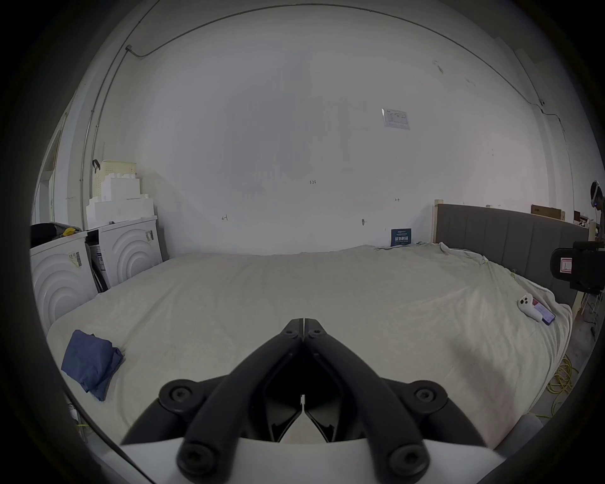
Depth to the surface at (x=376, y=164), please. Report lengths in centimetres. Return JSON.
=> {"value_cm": 109.8}
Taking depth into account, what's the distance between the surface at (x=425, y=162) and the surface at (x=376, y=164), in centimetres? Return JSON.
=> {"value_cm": 44.3}
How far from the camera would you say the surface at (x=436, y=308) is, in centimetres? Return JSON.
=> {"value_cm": 42.4}
